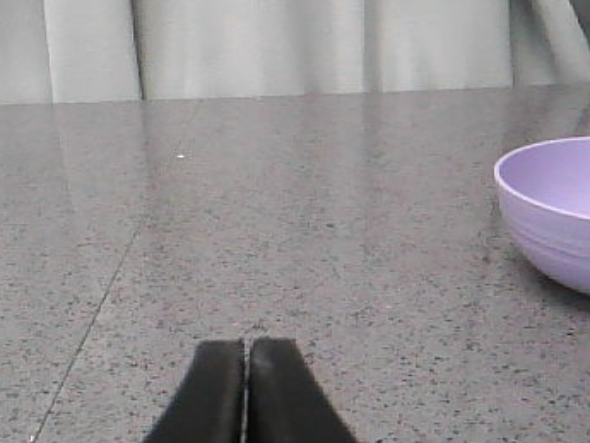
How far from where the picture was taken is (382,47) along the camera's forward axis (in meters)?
0.884

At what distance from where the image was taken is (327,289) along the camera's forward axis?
460 millimetres

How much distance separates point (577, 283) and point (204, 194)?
0.912 feet

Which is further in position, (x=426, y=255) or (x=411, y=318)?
(x=426, y=255)

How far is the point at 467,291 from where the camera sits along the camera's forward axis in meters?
0.452

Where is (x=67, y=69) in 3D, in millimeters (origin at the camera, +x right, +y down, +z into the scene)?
(-236, -158, 876)

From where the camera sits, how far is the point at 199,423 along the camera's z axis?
9.3cm

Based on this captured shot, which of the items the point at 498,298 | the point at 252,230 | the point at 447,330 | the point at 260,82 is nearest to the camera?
the point at 447,330

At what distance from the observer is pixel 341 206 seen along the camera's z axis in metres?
0.575

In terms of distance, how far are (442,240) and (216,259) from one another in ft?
0.441

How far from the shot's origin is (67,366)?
392mm

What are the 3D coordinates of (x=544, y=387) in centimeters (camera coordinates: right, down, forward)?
(10.4, 6.9, 36.7)

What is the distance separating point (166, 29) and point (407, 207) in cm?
41.7

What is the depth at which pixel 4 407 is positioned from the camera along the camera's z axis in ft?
1.192

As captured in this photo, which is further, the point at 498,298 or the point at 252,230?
the point at 252,230

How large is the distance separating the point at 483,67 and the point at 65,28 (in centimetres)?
42.6

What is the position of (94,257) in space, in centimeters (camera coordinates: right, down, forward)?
(-12.0, 2.2, 50.9)

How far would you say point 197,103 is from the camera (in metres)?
0.868

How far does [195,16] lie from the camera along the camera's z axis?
34.29 inches

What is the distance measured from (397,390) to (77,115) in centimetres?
56.5

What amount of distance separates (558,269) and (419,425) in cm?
11.9

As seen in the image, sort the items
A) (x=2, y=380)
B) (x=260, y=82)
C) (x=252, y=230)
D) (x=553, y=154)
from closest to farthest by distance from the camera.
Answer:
(x=2, y=380) < (x=553, y=154) < (x=252, y=230) < (x=260, y=82)

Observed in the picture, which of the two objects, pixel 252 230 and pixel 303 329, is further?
pixel 252 230
